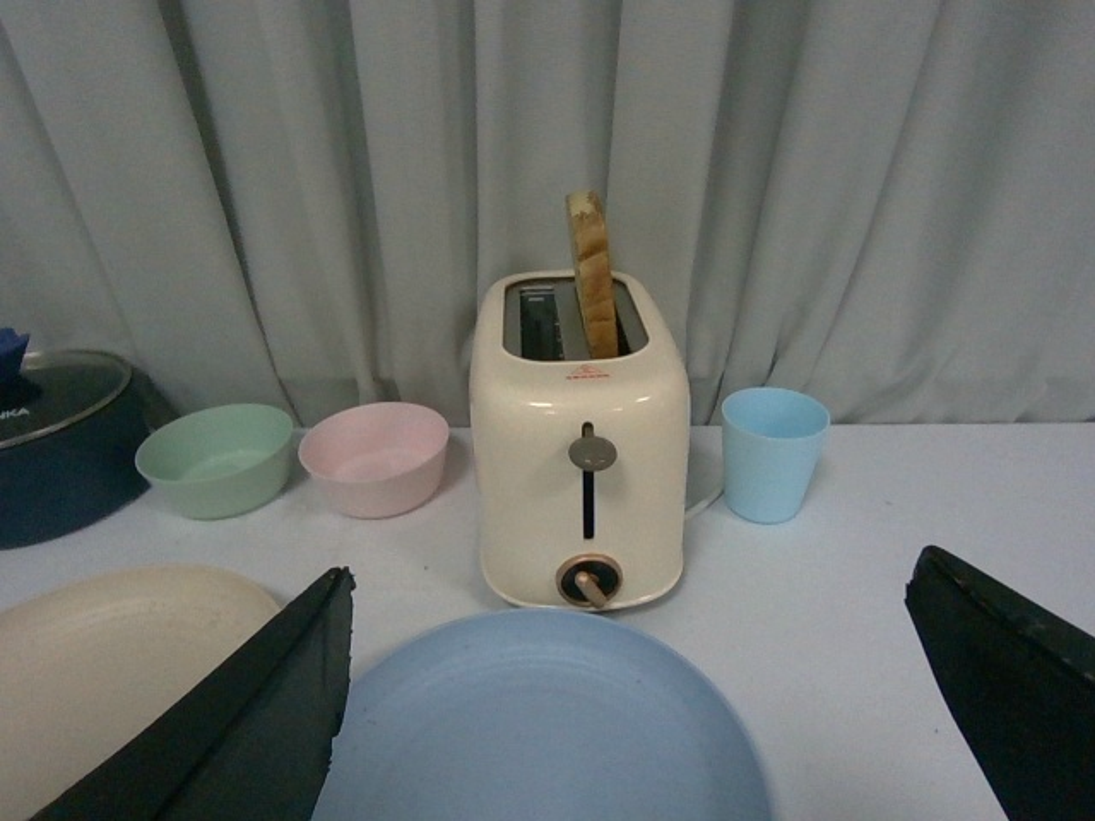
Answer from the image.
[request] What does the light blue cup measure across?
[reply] 0.064 m.
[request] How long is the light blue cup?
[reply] 0.100 m.
